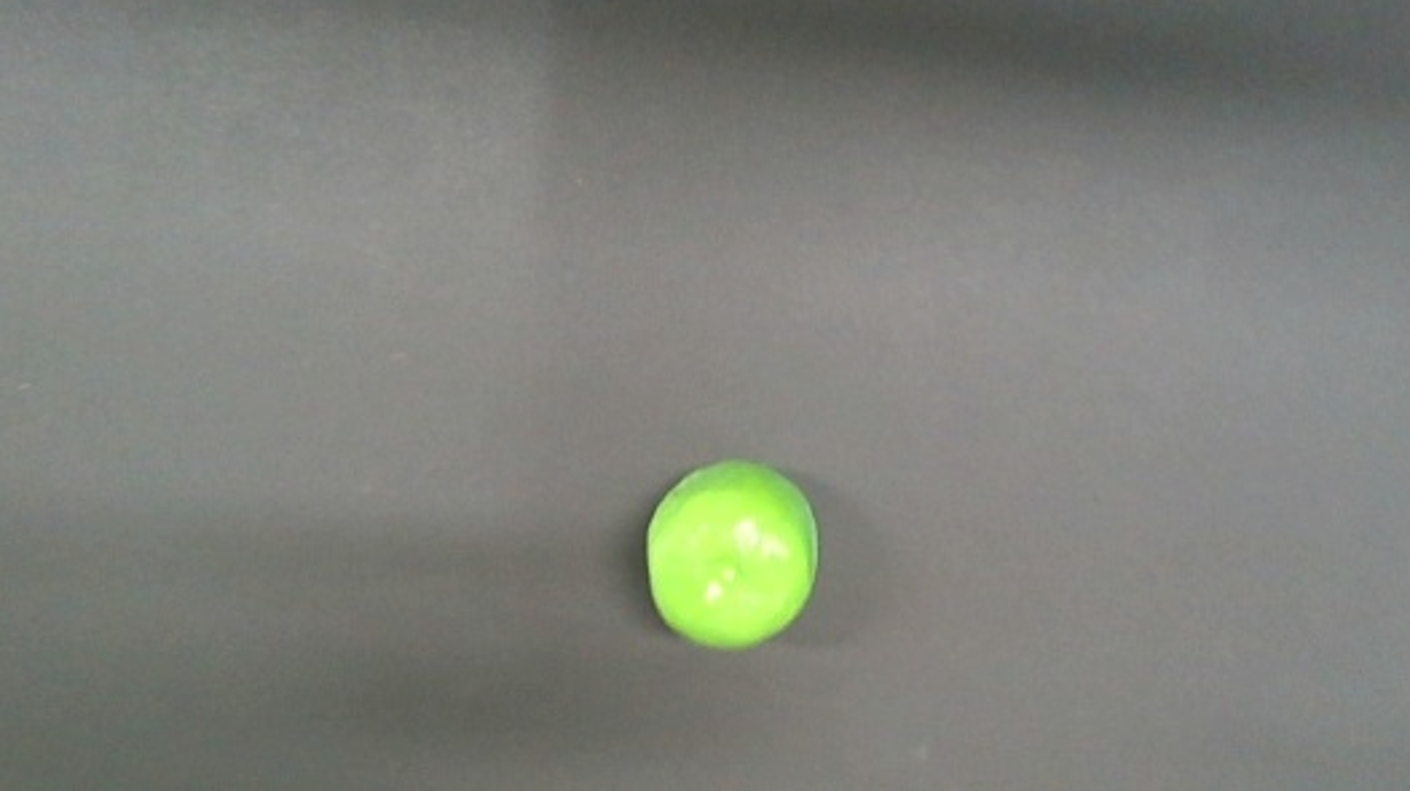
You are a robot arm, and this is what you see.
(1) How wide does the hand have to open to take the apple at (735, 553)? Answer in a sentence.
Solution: The physical width of the apple at (735, 553) comes out to 7.2 cm.
